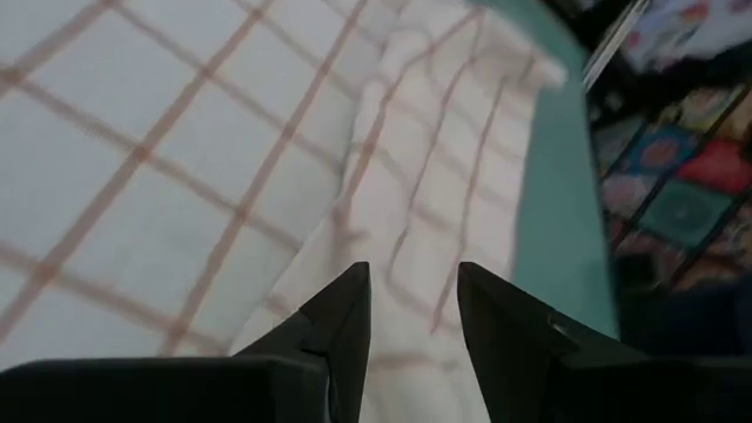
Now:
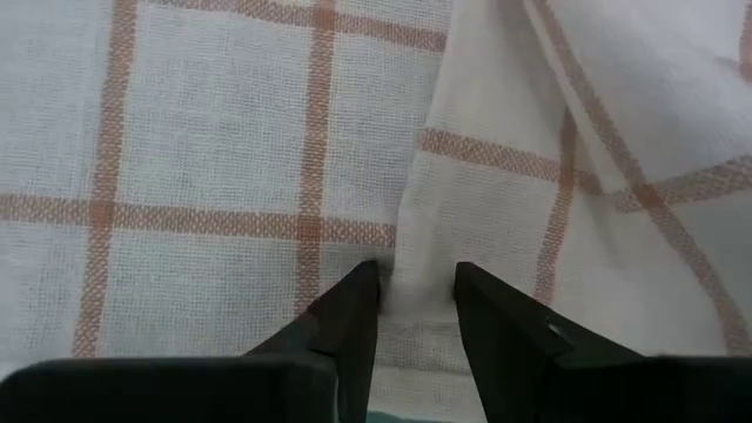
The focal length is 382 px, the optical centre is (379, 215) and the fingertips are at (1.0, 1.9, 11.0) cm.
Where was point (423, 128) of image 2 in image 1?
[270, 292]
